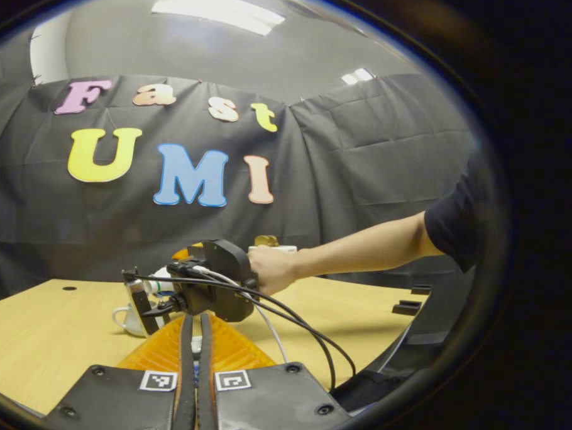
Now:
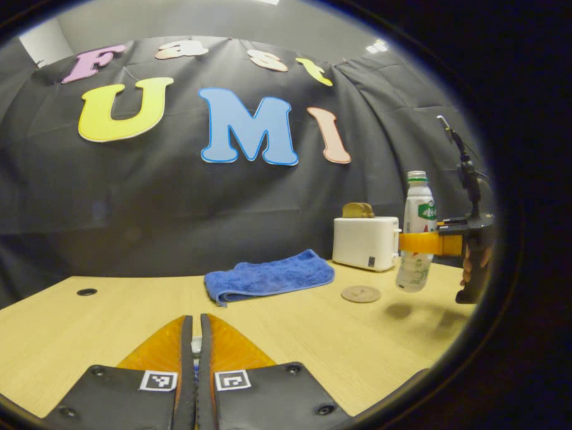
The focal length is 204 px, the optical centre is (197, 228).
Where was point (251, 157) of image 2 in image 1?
[189, 201]
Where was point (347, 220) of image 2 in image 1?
[255, 247]
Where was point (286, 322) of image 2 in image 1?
hidden
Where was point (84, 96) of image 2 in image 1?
[73, 134]
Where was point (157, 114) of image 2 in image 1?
[126, 164]
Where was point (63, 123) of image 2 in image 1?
[55, 157]
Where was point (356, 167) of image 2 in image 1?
[277, 205]
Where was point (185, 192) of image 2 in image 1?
[140, 224]
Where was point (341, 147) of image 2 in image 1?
[266, 189]
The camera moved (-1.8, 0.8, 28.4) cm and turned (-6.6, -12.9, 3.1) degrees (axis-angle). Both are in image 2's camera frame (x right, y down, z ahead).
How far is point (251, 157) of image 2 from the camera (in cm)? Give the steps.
Match in image 1: (189, 201)
Lens distortion: too large to triangulate
Depth by eye ≈ 59.5 cm
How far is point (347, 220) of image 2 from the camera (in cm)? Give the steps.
Match in image 1: (255, 247)
Lens distortion: too large to triangulate
Depth by eye ≈ 50.8 cm
